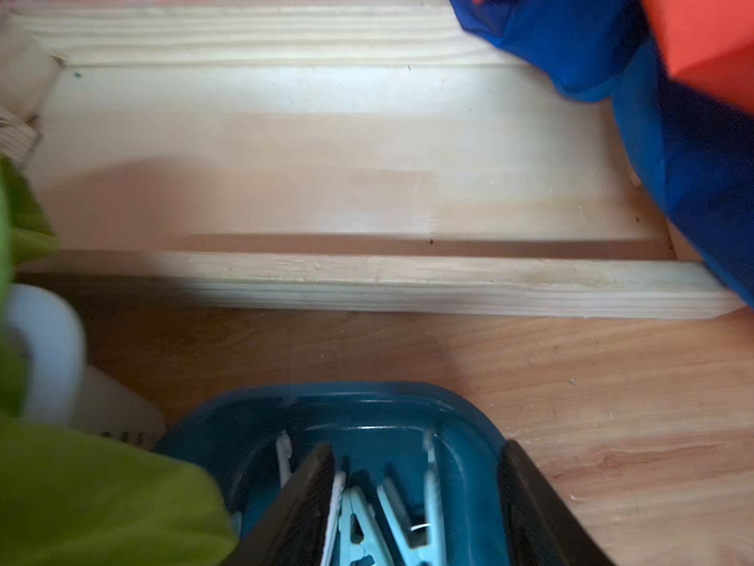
From where this photo was taken, how far away is the blue tray seen at (375, 420) (mm)? Digits only. Answer: 185
If the gripper were to line up with the blue tray seen at (375, 420), would it shift left or right? Answer: left
